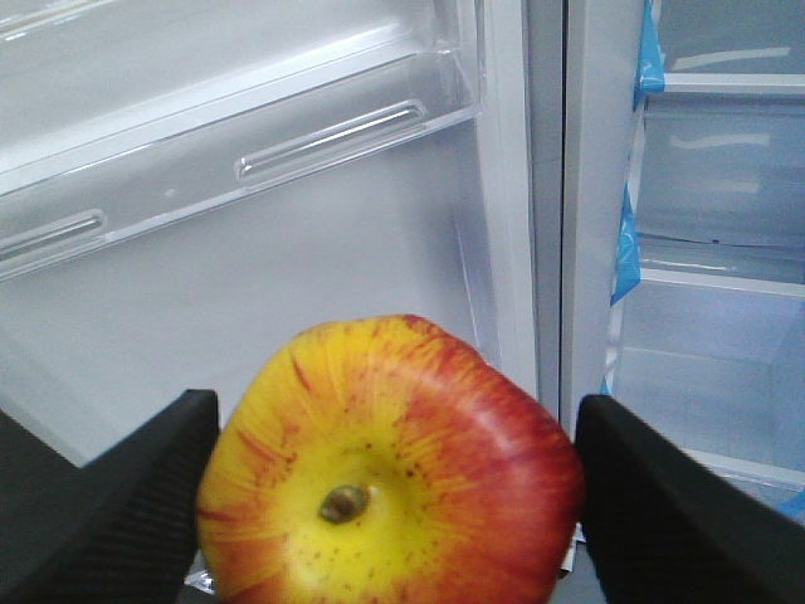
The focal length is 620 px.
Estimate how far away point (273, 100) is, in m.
0.286
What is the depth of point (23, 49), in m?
0.260
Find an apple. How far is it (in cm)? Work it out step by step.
Pixel: (384, 471)
Opposite edges: (210, 459), (577, 459)
Size in the image = 577 - 210 = 367 px
Actual size ~ 6.0 cm
Depth = focal length * actual size / size in the image = 620 * 6.0 / 367 = 10.1 cm
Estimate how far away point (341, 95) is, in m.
0.278
